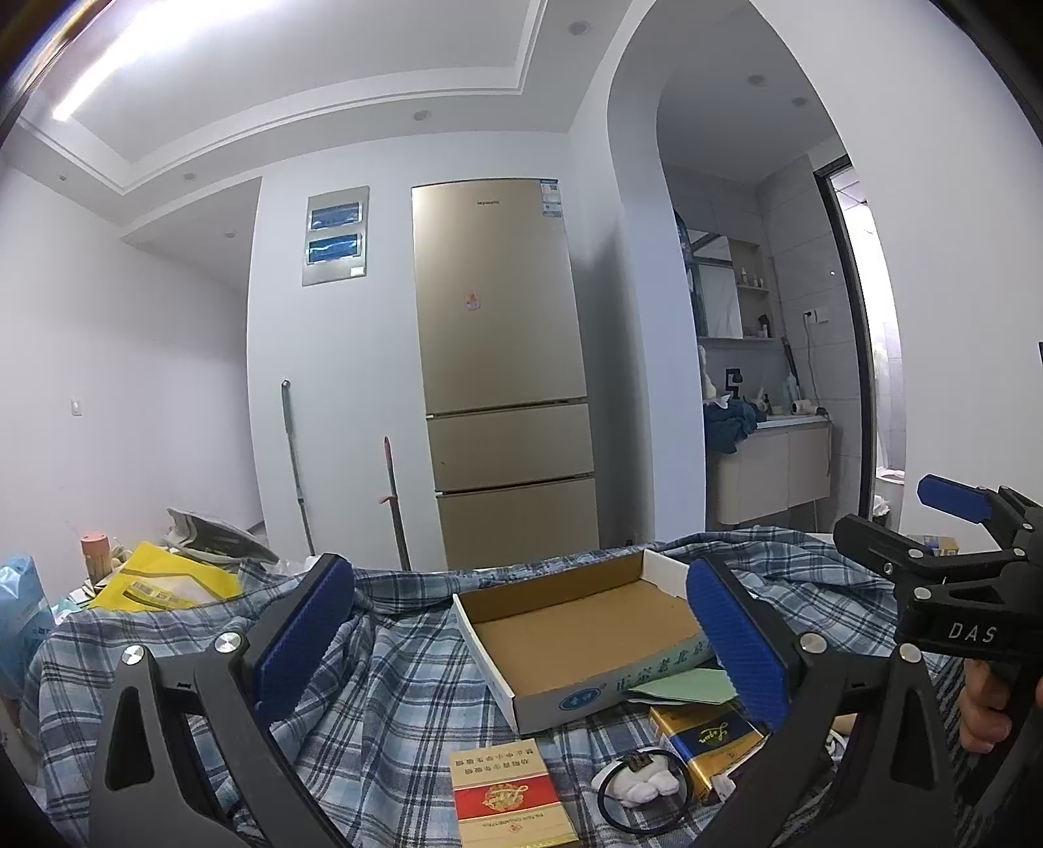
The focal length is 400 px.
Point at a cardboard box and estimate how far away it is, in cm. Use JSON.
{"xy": [559, 646], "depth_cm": 33.8}
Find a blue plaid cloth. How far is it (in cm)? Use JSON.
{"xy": [396, 696], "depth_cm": 26.9}
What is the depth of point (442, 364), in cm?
122.0
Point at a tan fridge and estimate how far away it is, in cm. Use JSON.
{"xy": [501, 357], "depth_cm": 124.5}
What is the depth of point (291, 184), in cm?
152.1
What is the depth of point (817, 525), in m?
1.811
